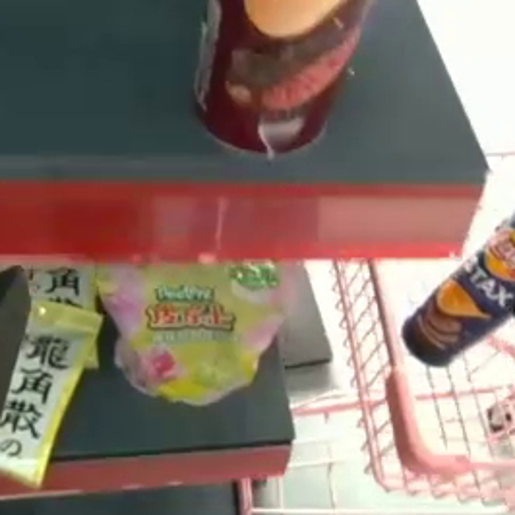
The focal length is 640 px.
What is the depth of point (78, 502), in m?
0.993
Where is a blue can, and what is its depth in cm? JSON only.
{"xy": [494, 281], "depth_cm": 53.7}
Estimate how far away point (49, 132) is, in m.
0.284
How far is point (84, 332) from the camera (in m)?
0.676
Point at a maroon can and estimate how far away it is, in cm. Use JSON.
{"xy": [279, 51], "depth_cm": 24.6}
